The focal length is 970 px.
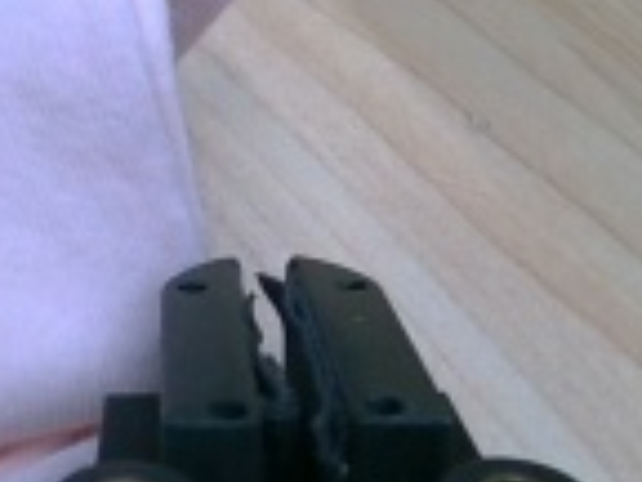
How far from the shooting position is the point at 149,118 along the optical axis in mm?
92

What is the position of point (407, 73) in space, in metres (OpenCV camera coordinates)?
(0.013, -0.026, 0.156)

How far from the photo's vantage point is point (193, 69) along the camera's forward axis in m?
0.146

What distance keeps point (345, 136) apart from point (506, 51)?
0.034m

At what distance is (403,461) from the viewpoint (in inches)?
2.60

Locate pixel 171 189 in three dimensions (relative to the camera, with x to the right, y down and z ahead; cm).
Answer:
(-1.5, -0.5, 9.3)

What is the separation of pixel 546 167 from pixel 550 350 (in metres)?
0.031

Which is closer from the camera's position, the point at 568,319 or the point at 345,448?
the point at 345,448

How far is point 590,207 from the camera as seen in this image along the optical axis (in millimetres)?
152

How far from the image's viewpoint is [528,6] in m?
0.170

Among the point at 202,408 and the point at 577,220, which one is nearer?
the point at 202,408

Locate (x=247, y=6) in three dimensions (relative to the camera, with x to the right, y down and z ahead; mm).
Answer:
(-12, -37, 154)

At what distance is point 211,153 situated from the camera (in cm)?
13.9

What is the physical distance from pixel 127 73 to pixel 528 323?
0.238 feet

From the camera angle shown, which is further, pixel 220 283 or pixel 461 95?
pixel 461 95

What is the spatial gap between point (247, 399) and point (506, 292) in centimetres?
7.9

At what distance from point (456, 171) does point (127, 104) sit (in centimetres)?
7.0

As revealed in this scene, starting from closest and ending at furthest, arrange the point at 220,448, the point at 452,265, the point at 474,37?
the point at 220,448
the point at 452,265
the point at 474,37

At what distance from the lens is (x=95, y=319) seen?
0.090 m

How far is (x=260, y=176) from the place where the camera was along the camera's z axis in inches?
5.48

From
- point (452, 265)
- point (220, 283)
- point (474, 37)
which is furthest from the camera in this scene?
point (474, 37)

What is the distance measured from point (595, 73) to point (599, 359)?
0.051 m

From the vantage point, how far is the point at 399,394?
0.069m
